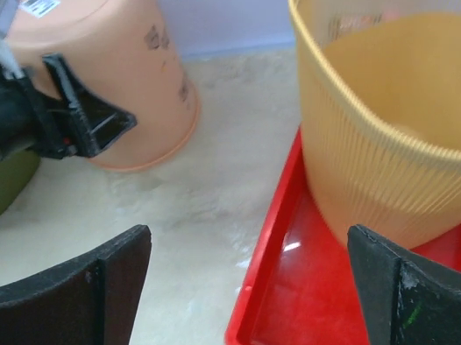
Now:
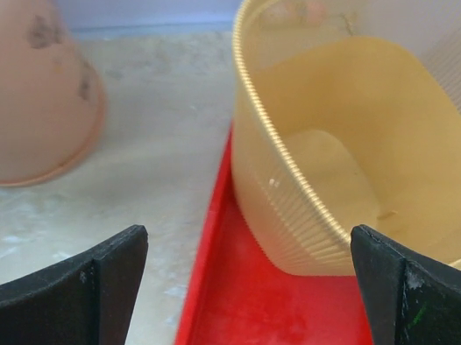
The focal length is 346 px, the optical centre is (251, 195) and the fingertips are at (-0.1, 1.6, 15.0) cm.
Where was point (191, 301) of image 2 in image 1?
[252, 273]
